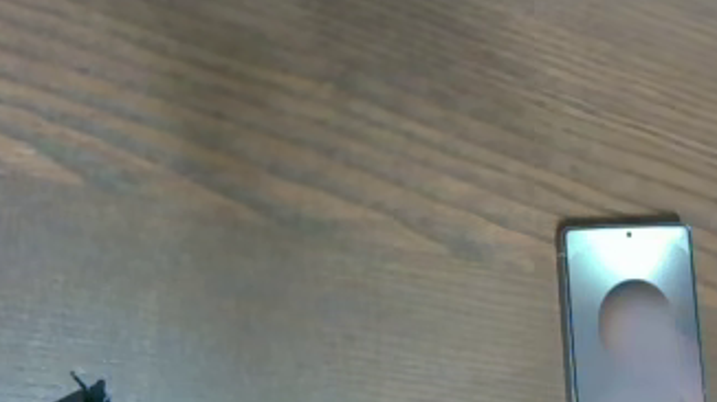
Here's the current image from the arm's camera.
Q: I'd like to know which is nearer the camera: point (29, 328) or point (570, 137). Reply in plain English.
A: The closer one is point (29, 328).
Q: What's the range from the camera to point (390, 201)? No need to be exact. Reply in plain English.
A: Close to 13 inches.
Q: What depth does the camera see point (324, 152) at? No need to be exact. Reply in plain English.
A: About 13 inches.
Q: So how far away from us is point (504, 244) in this picture? No need to be exact. Reply in plain English.
A: The camera is 14 inches from point (504, 244).
Q: How far does point (221, 378) lie from the point of view of this shot? No need to be exact. Reply in plain English.
A: That's 12 inches.
Q: Can you tell how far point (476, 271) is from the camera? No need to be exact. Reply in plain English.
A: Its depth is about 13 inches.
